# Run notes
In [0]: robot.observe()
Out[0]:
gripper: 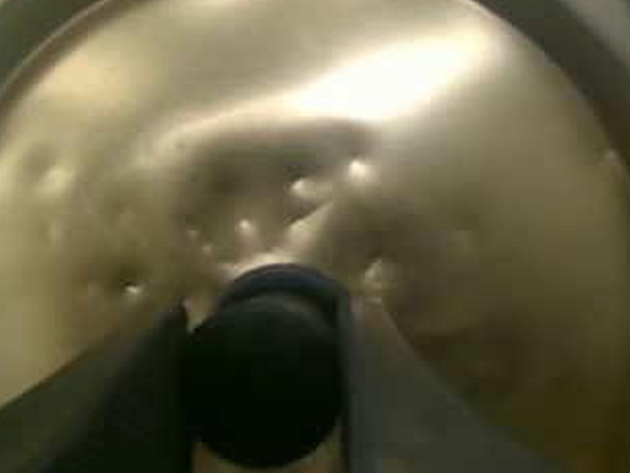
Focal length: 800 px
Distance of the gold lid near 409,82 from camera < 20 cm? Yes
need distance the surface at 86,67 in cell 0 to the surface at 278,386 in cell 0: 6.9 cm
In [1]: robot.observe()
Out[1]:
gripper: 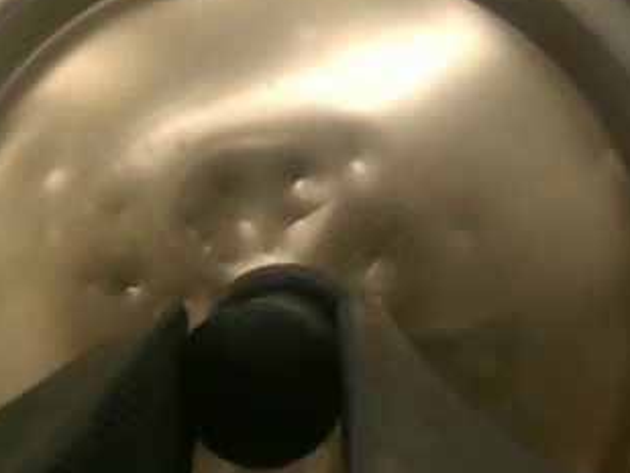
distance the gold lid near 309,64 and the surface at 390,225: 3.3 cm
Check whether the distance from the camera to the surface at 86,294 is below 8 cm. No
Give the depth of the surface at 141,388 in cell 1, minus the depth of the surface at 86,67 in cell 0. -4.1 cm
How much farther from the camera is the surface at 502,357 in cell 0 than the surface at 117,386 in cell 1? 5.0 cm
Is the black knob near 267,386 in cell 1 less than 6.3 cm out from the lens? No
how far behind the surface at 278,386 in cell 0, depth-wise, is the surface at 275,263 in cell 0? 2.6 cm
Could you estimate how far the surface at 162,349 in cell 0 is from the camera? 11.6 cm
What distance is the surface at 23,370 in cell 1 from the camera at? 15.4 cm
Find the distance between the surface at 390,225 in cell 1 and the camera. 14.7 cm
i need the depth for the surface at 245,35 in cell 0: 14.4 cm
